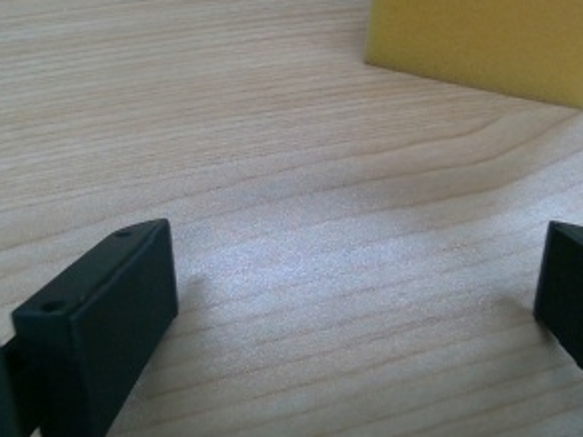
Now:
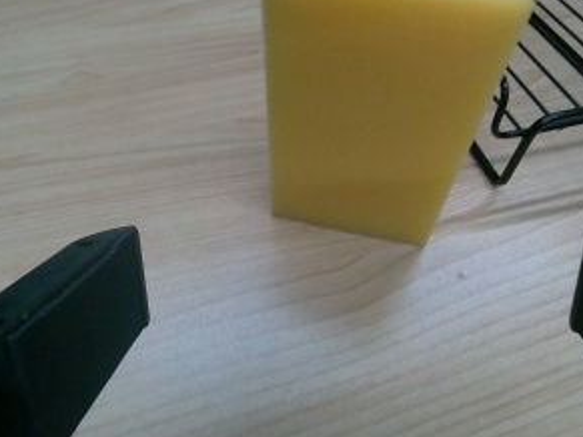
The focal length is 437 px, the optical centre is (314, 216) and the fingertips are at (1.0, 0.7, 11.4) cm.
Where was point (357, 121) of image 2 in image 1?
out of view
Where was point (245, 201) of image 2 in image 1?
[326, 45]
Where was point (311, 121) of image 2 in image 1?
out of view
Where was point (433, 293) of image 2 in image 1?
out of view
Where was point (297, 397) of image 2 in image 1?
[414, 304]
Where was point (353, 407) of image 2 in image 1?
[500, 322]
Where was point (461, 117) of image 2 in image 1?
out of view
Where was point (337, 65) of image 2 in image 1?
out of view
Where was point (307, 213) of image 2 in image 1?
[416, 65]
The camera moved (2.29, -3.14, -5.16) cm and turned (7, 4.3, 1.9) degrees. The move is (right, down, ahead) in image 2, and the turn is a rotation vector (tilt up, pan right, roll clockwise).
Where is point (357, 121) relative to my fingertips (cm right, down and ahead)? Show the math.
In image 1: out of view, so can't triangulate
Depth by eye ≈ 14.2 cm
Right of the camera = (x - centre x) · depth / focal length = (357 - 314) · 14.2 / 437 = 1.4 cm
Down from the camera = (y - centre y) · depth / focal length = (121 - 216) · 14.2 / 437 = -3.1 cm
Offset = (right, down, depth) - fingertips = (1.4, -3.1, 14.2) - (1.0, 0.7, 11.4) = (0.4, -3.8, 2.8) cm
If I closed now, would that point be between the fingertips? no
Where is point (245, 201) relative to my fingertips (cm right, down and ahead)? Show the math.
In image 1: (326, 45)
Lens distortion: small
With the camera's turn undone = (326, 45) rotated by (-7, -4.3, -1.9) degrees = (289, 104)
Disparity in y = 104 - 201 = -97 px
Pixels from centre = 104 - 216 = -112 px
Depth = (focal length · move down - pixels from centre · move ahead) / disparity = (437 · (-3.14) - (-112) · (-5.16)) / (-97) = (-1372.18 - 577.92) / (-97) = -1950.1 / (-97) = 20.1 cm
Right of the camera = (x - centre x) · depth / focal length = (245 - 314) · 20.1 / 437 = -3.2 cm
Down from the camera = (y - centre y) · depth / focal length = (201 - 216) · 20.1 / 437 = -0.7 cm
Offset = (right, down, depth) - fingertips = (-3.2, -0.7, 20.1) - (1.0, 0.7, 11.4) = (-4.2, -1.4, 8.7) cm
If I closed now, would that point be between the fingertips? no
